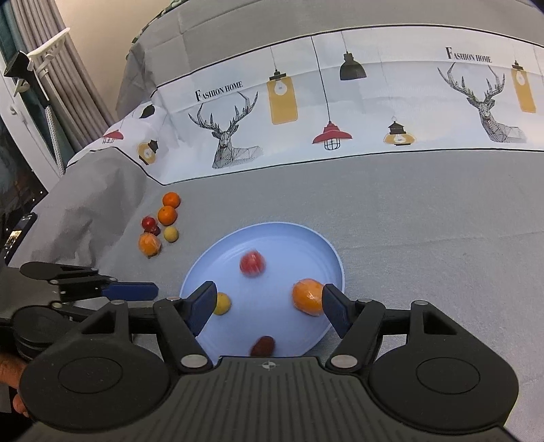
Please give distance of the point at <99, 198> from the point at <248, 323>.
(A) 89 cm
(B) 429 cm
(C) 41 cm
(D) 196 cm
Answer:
(C) 41 cm
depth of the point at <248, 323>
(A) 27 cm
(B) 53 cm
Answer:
(A) 27 cm
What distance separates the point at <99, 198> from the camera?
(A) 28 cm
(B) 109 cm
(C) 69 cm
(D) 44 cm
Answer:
(D) 44 cm
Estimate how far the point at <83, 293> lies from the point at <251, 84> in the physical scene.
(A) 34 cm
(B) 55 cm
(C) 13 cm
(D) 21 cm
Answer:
(B) 55 cm
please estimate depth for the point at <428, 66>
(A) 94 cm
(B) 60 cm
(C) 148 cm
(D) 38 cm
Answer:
(D) 38 cm
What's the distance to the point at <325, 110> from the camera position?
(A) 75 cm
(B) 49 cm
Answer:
(B) 49 cm
